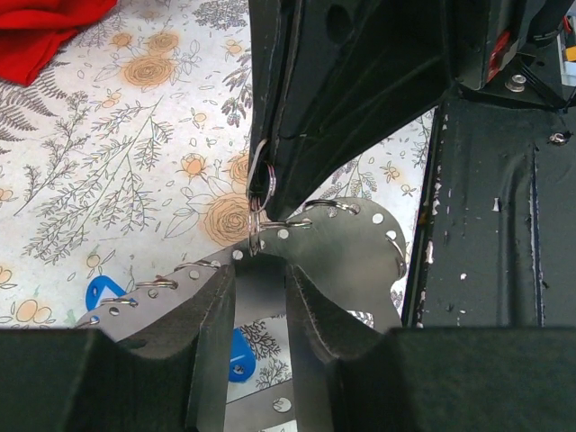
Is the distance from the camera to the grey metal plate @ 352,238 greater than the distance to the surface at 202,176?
No.
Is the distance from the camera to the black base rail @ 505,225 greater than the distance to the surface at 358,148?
Yes.
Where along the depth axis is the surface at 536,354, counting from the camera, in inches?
About 1.3 in.
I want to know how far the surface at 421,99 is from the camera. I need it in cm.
About 13.7 cm.
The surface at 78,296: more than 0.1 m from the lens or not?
Yes.
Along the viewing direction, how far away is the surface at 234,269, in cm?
About 13.7 cm.
